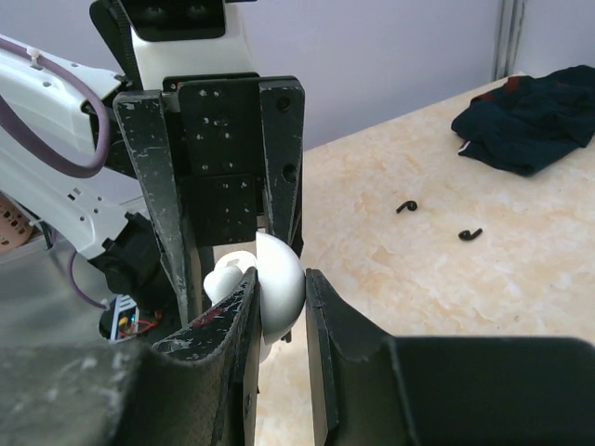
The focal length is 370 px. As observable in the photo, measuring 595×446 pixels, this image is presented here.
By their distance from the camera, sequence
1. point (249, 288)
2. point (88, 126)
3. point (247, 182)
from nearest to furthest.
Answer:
1. point (249, 288)
2. point (247, 182)
3. point (88, 126)

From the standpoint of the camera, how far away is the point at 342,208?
0.604 meters

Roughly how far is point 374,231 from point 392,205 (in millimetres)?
61

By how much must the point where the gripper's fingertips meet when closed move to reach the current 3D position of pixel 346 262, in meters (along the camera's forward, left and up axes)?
(0.373, -0.074, -0.032)

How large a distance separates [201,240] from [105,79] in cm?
17.8

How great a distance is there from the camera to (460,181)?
57.6 cm

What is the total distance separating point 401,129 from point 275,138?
1.977ft

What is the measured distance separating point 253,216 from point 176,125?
0.066 metres

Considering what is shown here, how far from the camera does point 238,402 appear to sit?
8.3 cm

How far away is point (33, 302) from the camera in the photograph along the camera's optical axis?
0.630 m

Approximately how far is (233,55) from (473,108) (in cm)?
56.8

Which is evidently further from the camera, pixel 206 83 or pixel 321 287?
pixel 206 83

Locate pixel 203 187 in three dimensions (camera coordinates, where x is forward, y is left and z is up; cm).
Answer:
(20.1, 5.2, 2.1)

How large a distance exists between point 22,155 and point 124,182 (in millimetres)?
388

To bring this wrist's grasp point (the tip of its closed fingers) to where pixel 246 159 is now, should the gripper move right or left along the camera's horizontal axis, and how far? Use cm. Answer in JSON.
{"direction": "left", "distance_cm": 2.4}

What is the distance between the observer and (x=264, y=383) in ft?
1.406

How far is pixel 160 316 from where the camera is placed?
1.688 ft

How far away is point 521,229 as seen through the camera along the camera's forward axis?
485mm

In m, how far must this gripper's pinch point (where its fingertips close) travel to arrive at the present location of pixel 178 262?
0.056

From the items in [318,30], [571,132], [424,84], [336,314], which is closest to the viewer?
[336,314]

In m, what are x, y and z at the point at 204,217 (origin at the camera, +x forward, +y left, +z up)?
(0.212, 0.054, 0.005)

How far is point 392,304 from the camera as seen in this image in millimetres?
457

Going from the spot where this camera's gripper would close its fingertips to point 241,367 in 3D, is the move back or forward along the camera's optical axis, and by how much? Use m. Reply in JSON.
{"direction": "back", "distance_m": 0.062}

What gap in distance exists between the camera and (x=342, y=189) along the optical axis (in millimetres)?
639

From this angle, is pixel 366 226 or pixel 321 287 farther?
pixel 366 226

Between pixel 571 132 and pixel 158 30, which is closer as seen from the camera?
pixel 158 30

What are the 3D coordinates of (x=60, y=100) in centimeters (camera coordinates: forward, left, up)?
(28.0, 18.4, 9.7)
